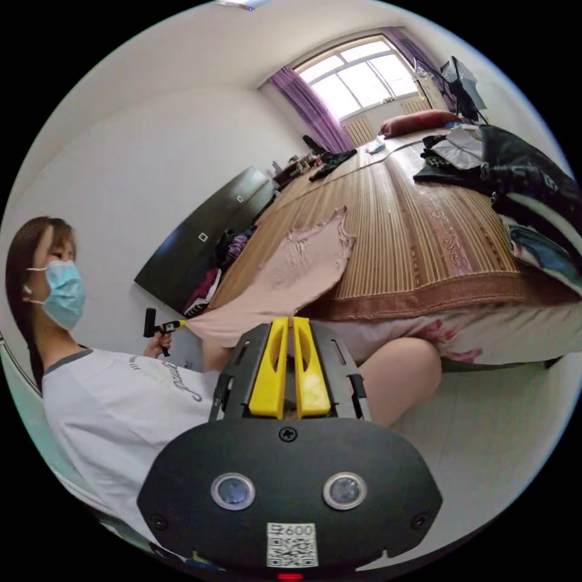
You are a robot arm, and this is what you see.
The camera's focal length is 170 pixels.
- Please tell me whether the spot at 185,230 or the spot at 140,240 is farther from the camera.
- The spot at 185,230.
- Distance between the spot at 193,294 and the spot at 185,230 please
(Unit: m)
- 0.81 m.
- What's the camera depth reading for the spot at 177,166, in m?
- 1.53 m.
- How far back from the lens is the spot at 415,192, in m?
- 0.46 m.
- what is distance of the spot at 208,196 to the camera
(Unit: m)
- 1.82 m.
- From this vantage point, how far off is the spot at 196,281, in m?
- 1.66 m.
- From the camera, how far is the spot at 193,294, in m?
- 1.42 m.
